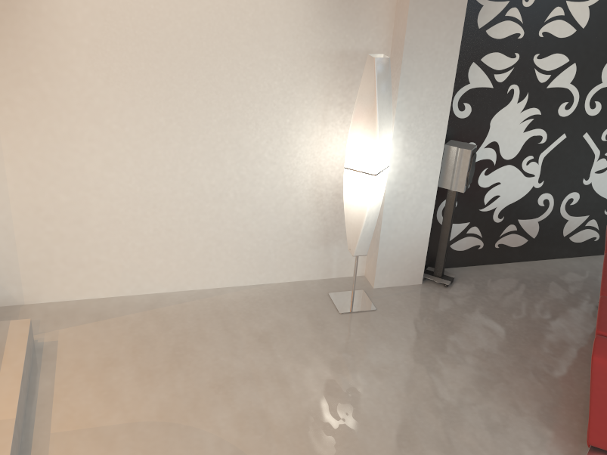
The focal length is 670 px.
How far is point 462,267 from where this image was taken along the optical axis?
5.49m

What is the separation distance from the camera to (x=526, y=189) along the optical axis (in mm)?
5329

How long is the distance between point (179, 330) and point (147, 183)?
1.01 meters

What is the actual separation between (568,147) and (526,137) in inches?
15.9

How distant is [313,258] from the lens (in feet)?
16.7

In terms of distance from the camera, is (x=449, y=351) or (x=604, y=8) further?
(x=604, y=8)

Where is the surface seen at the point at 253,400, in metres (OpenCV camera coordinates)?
(-0.29, 1.00, 3.87)

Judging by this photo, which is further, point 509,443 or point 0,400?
point 509,443

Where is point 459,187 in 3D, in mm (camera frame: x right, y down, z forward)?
(1126, -291, 4842)

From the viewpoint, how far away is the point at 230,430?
3631 millimetres

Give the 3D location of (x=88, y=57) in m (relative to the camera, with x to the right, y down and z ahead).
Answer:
(-1.29, -1.02, 4.02)

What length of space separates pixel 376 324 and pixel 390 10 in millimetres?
2110

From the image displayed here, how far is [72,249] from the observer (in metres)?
4.53

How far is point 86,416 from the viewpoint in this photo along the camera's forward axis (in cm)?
366

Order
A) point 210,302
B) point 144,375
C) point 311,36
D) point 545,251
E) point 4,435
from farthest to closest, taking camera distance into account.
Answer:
point 545,251 > point 210,302 > point 311,36 > point 144,375 > point 4,435

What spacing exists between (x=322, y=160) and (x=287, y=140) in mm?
304

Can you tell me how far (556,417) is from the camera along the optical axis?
12.8 feet

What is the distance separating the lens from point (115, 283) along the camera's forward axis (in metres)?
4.72

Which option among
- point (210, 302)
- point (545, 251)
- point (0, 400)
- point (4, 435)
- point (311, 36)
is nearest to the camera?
point (4, 435)

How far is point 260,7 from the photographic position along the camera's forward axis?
4170 mm

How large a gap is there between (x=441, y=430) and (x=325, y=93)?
227cm

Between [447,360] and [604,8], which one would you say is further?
[604,8]

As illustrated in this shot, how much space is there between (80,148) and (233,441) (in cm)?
206
